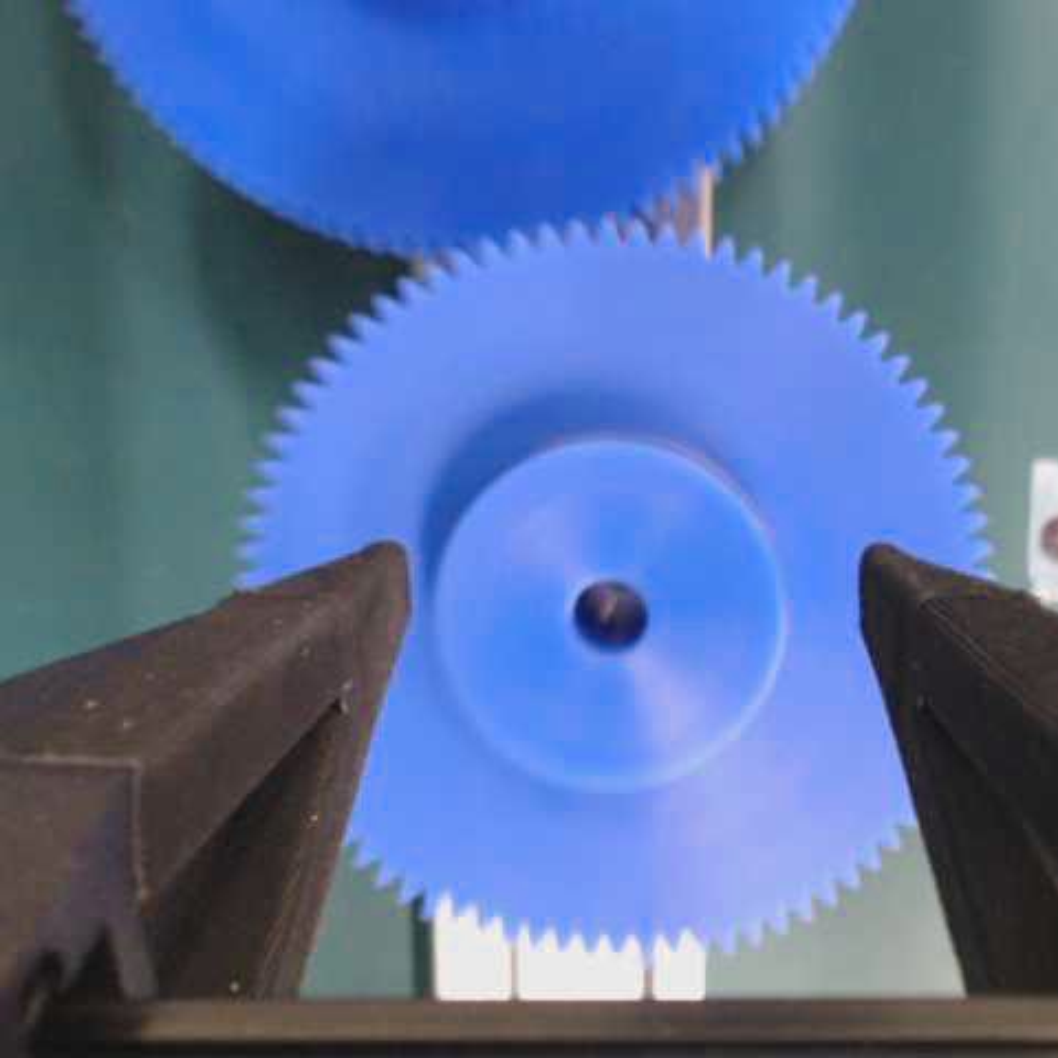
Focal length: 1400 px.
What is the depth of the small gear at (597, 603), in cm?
25.2
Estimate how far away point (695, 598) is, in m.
0.245
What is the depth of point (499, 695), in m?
0.250
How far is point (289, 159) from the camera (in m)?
0.260
